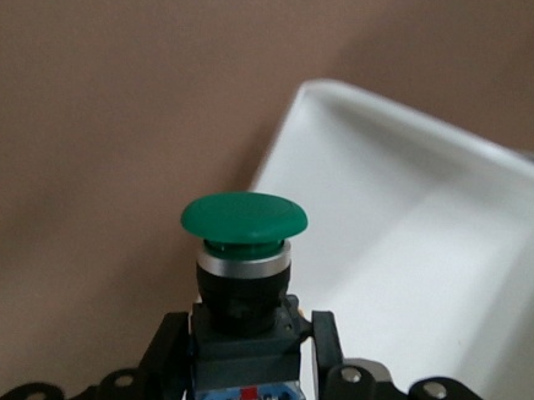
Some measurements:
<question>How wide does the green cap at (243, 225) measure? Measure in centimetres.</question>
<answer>3.6cm</answer>
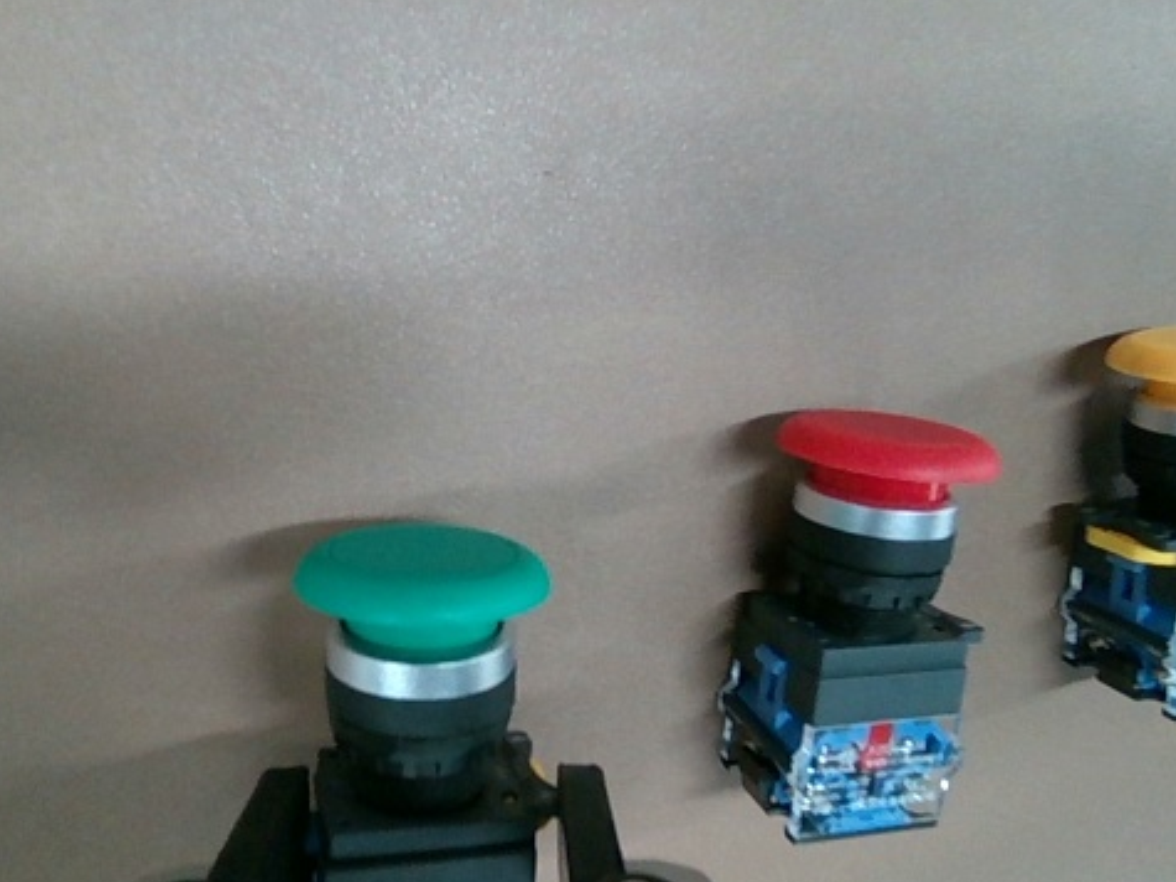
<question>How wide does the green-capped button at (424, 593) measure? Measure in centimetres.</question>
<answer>3.6cm</answer>
